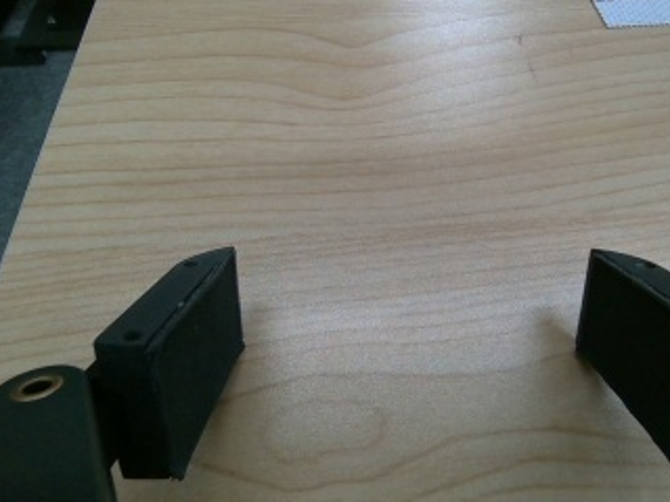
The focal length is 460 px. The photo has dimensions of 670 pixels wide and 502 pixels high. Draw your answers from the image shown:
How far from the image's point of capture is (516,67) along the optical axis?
0.142 m

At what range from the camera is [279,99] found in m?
0.142

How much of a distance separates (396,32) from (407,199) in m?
0.069

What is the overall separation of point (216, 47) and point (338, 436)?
0.129m

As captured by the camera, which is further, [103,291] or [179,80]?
[179,80]

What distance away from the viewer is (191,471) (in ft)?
0.309

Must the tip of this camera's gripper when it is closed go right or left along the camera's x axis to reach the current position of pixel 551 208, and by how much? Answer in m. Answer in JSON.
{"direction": "right", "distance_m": 0.039}

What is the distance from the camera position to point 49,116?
44.36 inches

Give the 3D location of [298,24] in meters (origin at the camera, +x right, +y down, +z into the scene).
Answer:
(-0.012, -0.079, 0.158)

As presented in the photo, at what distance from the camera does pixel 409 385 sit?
0.099m

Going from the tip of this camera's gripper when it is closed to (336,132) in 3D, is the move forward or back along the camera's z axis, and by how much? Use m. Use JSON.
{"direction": "forward", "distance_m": 0.022}

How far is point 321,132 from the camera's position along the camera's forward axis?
13.4 cm

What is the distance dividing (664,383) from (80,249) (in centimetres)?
13.0

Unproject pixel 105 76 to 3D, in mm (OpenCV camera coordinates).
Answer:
(-74, -57, 152)

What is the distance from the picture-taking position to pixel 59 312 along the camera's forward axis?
114 mm

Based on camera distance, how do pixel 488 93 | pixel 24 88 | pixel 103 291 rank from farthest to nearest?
pixel 24 88 > pixel 488 93 > pixel 103 291

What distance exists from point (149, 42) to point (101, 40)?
1.7 cm

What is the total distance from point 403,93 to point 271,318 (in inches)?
3.18

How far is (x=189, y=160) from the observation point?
0.436ft

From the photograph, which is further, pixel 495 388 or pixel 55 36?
pixel 55 36

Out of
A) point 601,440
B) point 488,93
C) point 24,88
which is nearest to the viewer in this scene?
point 601,440

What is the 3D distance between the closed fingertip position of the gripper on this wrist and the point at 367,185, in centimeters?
3.0

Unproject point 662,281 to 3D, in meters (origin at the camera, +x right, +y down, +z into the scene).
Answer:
(0.055, 0.005, 0.071)

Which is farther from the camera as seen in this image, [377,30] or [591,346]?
[377,30]

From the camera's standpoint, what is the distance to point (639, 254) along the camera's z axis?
109 mm

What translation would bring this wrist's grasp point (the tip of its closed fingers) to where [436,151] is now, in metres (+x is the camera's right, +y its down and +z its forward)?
(0.011, -0.036, 0.016)

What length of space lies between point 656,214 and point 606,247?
19 millimetres
